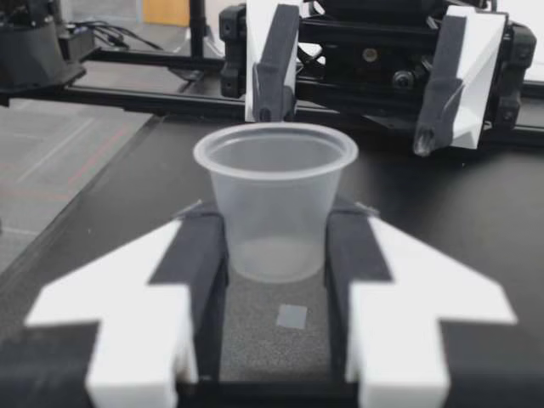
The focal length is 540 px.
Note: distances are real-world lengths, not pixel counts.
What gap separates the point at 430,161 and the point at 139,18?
4.39 metres

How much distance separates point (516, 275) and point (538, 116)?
1.284ft

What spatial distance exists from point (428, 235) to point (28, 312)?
32.5 centimetres

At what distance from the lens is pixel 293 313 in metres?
0.38

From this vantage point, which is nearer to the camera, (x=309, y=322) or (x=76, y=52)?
(x=309, y=322)

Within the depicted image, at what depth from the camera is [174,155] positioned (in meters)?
0.60

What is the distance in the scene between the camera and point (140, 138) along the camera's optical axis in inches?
25.23

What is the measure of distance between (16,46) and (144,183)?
296 mm

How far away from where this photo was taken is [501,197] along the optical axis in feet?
1.77

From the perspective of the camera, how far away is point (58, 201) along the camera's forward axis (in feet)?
6.12

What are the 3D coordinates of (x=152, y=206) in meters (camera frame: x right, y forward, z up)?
(-0.108, 0.502, 0.005)

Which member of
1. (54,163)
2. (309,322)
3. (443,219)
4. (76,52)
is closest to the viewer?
(309,322)

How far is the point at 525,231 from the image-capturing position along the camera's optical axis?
48.4cm

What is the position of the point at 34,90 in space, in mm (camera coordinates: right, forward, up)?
(-313, 720, 162)

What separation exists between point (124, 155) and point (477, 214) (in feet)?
1.22

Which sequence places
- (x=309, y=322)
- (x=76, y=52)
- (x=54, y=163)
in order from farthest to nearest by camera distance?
(x=54, y=163), (x=76, y=52), (x=309, y=322)

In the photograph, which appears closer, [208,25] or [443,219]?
[443,219]

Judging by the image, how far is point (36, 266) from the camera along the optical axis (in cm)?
41.4

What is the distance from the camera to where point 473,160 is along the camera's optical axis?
61.4cm

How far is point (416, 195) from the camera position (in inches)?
21.25

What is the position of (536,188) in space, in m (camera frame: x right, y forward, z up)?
(0.277, 0.559, 0.024)

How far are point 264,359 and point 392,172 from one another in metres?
0.31
